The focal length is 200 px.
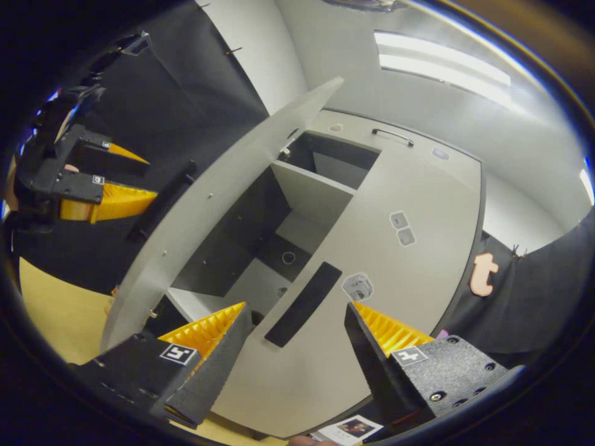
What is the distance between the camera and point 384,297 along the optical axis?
0.249 m

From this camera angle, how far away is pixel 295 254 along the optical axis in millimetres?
639

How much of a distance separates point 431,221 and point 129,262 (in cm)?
82.2

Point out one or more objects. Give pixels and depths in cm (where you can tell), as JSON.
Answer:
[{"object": "pale shoe cabinet", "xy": [444, 186], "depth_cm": 31.0}, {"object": "small printed card", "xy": [347, 428]}]

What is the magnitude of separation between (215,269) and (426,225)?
52.3 centimetres

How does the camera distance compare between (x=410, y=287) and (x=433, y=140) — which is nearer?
(x=410, y=287)

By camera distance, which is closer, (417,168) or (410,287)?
(410,287)

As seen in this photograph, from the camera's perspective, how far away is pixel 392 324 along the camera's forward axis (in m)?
0.097

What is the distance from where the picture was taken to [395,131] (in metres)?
0.435

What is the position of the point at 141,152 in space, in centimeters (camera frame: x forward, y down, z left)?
(54.5, -31.7, 60.6)

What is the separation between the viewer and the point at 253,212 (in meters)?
0.539

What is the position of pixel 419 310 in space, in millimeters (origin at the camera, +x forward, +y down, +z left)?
(226, 146, -181)

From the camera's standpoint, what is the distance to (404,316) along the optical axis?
22.8 centimetres

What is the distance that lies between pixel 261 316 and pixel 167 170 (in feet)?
2.225

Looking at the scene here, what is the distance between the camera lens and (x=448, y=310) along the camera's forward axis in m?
0.208

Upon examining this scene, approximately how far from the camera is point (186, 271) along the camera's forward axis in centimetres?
41.3

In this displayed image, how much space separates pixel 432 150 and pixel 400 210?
248 millimetres

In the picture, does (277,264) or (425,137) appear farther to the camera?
(277,264)
